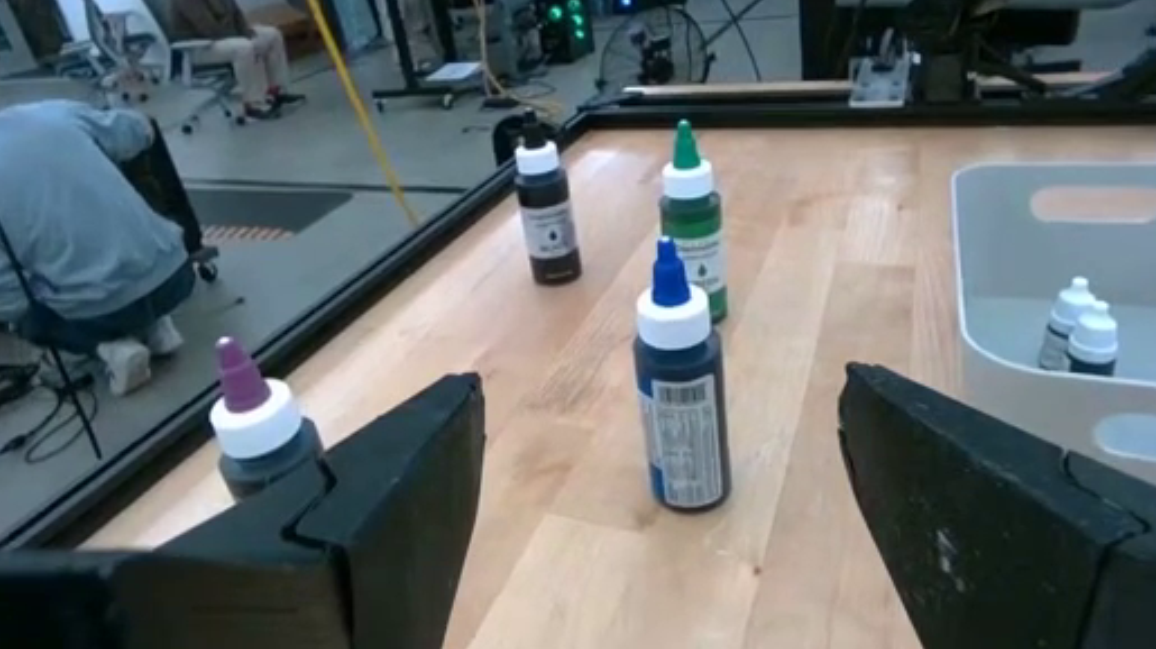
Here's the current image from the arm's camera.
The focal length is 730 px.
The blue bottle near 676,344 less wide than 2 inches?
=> yes
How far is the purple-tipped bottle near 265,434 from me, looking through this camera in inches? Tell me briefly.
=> I'd say 9.9 inches.
